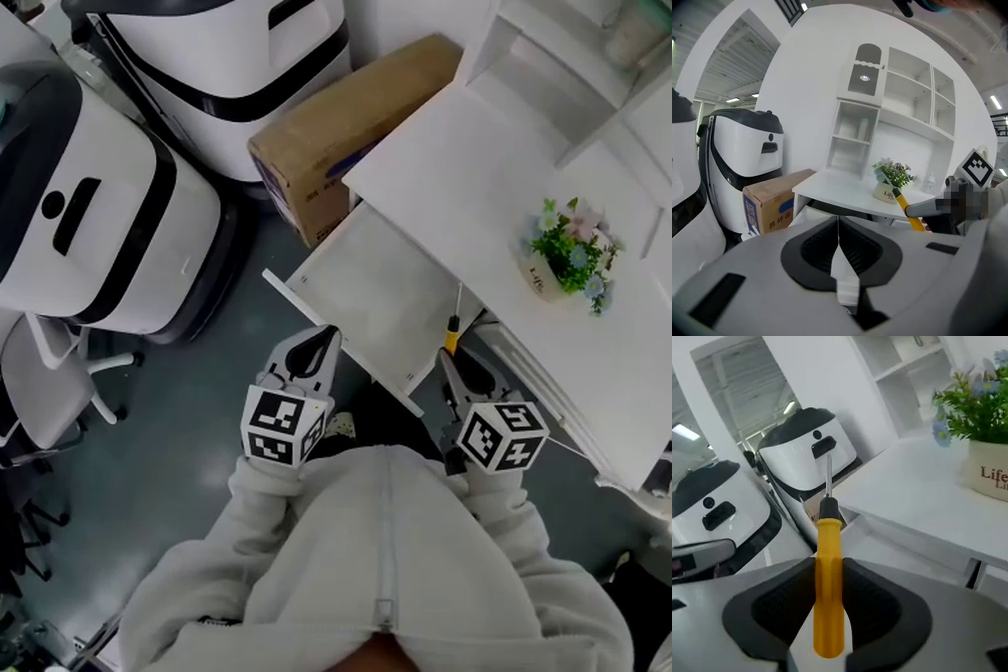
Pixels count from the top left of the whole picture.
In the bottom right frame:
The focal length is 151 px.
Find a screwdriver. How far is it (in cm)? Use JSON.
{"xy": [828, 575], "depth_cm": 9.8}
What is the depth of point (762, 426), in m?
3.696
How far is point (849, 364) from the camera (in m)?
0.738
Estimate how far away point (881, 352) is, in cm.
46.1
